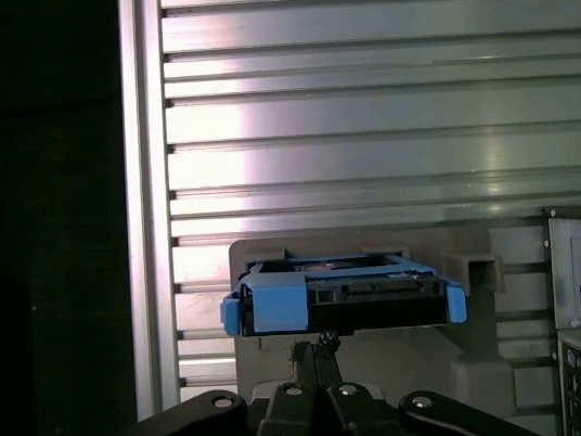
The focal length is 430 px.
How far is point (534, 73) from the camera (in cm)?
36.6
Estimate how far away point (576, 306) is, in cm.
34.0
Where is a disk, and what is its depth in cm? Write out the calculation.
Pixel: (341, 297)
Edges: (221, 301), (463, 288)
Span in the image = sqrt((463 - 221)^2 + (301 - 288)^2) = 242 px
Real span: about 11.5 cm
Depth = focal length * real span / span in the image = 430 * 11.5 / 242 = 20.4 cm
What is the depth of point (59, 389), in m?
1.178
